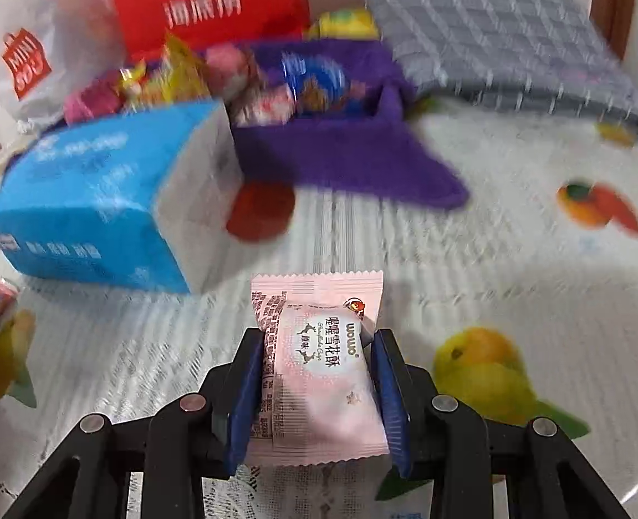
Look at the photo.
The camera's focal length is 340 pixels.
<question>depth from camera for the point at (527, 64)
(in inches)</question>
<answer>Roughly 10.2 inches</answer>
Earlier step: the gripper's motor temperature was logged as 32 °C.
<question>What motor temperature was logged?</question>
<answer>The logged motor temperature was 32 °C.</answer>
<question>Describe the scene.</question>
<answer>A black two-fingered gripper is at a table covered with a pale, fruit-patterned cloth, with a pink snack packet between its fingers. Behind it are a blue and white package and a purple cloth holding assorted wrapped snacks. A white bag, a red package and a grey patterned fabric are at the back.</answer>
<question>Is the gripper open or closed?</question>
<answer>Closed around a packet</answer>
<question>By what amount is the point at (422, 282) deeper than the point at (236, 394) (inches)?</question>
<answer>Roughly 2.6 inches</answer>
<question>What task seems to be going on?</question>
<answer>The gripper seems to be picking up or moving a wrapped snack.</answer>
<question>is the point at (573, 198) behind the point at (267, 297) depth-wise
Return a boolean.</question>
<answer>True</answer>
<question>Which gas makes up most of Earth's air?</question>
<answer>Nitrogen</answer>
<question>For the point at (161, 315) and the pink pastry packet located at (321, 373), which is farther from the camera?</question>
<answer>The point at (161, 315)</answer>
